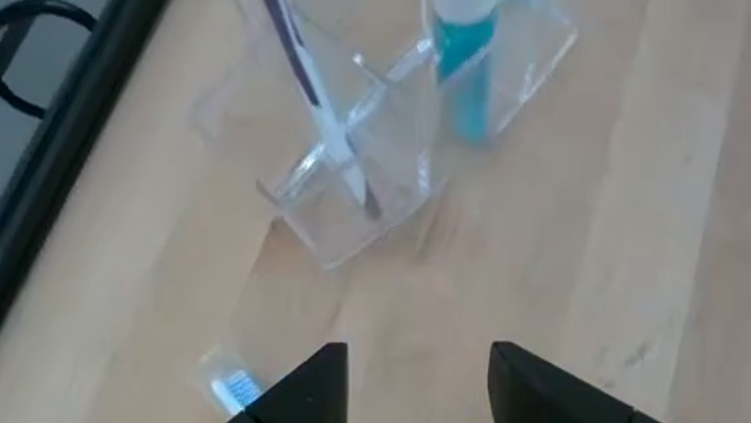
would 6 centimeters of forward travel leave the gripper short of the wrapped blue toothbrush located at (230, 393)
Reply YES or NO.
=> YES
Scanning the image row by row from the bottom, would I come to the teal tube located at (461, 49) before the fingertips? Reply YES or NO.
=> NO.
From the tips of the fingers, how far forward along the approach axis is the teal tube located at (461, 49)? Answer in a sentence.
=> Looking down the gripper's axis, the fingertips are behind the teal tube located at (461, 49) by 11.3 centimeters.
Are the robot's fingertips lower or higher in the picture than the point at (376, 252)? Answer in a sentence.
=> In the picture, the robot's fingertips appear lower than the point at (376, 252).
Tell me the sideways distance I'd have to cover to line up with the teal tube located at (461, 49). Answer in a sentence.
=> Laterally, the teal tube located at (461, 49) lies away from the gripper tips by 2.4 centimeters to the right.
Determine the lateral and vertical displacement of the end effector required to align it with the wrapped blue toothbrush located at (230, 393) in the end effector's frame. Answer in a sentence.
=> The end effector points straight at the wrapped blue toothbrush located at (230, 393) after shifting 6.7 centimeters to the left and 7.3 centimeters down.
